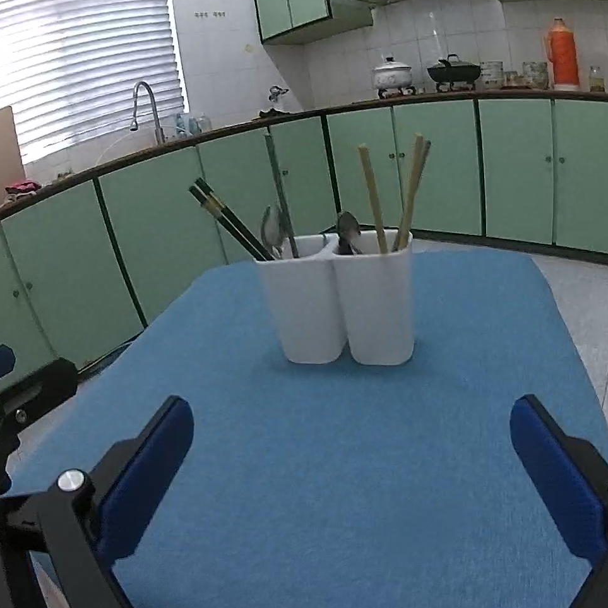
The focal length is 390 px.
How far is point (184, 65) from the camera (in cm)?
187.0
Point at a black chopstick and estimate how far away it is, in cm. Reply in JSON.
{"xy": [209, 203], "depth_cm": 33.2}
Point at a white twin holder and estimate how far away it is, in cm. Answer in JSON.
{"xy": [327, 300], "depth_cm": 38.1}
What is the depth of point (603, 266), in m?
1.550
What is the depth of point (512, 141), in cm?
156.9
